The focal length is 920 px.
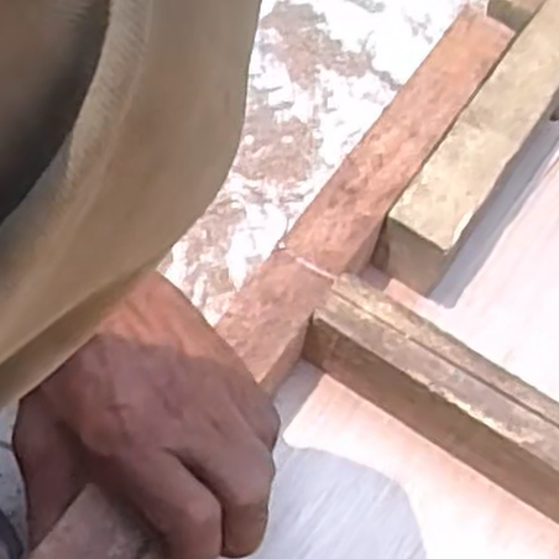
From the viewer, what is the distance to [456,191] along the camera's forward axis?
1.561 feet

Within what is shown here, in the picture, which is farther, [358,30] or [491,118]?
[358,30]

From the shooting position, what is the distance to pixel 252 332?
43.0cm

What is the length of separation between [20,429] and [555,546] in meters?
0.26

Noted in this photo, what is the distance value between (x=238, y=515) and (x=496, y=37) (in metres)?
0.32

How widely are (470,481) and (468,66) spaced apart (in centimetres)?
23.0

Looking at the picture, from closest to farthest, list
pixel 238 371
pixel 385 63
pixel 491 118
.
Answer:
pixel 238 371, pixel 491 118, pixel 385 63

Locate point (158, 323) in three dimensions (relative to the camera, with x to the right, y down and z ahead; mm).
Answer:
(-52, 19, 401)

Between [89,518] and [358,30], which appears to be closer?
[89,518]

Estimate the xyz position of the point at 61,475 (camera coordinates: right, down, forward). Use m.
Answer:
(-0.093, 0.083, 0.394)

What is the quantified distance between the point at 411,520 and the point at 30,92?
1.303 feet

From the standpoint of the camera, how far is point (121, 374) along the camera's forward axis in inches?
15.01

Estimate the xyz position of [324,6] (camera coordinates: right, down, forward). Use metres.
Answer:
(0.031, -0.188, 0.629)

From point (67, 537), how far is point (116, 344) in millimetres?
82

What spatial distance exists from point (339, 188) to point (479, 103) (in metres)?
0.10

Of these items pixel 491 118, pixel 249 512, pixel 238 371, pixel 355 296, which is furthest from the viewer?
pixel 491 118

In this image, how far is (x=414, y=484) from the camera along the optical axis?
1.510ft

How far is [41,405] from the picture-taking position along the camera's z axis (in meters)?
0.38

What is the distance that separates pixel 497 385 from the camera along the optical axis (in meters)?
0.43

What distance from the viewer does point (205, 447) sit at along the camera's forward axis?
14.69 inches

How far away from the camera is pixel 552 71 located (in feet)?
1.68

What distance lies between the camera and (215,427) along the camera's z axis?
0.38 metres

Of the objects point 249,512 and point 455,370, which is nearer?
point 249,512
